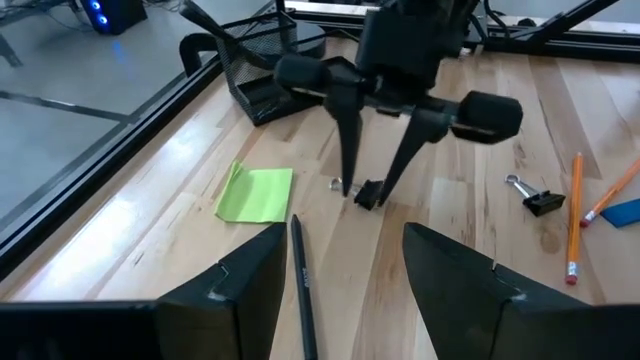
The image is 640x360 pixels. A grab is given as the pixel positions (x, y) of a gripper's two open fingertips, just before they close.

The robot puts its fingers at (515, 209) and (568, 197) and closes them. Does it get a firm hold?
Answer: Yes

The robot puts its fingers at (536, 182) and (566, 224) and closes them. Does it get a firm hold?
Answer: Yes

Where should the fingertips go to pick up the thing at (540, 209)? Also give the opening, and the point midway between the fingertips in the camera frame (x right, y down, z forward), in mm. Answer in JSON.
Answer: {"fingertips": [[528, 190], [558, 218]], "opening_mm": 40, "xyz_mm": [227, 22, 330]}

